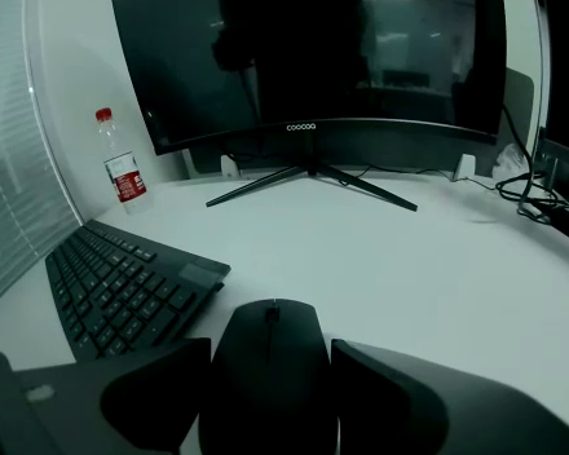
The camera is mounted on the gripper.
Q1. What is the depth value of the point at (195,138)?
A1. 32.7 centimetres

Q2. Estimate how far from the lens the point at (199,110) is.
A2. 29.4 centimetres

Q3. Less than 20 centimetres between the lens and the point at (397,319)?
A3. yes

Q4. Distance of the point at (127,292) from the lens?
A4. 13.5 centimetres

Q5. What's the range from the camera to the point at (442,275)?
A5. 14.0 centimetres

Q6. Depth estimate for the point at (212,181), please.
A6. 46.7 centimetres

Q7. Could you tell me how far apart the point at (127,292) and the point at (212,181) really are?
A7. 37.6 centimetres

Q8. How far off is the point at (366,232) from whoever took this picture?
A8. 20.6 centimetres

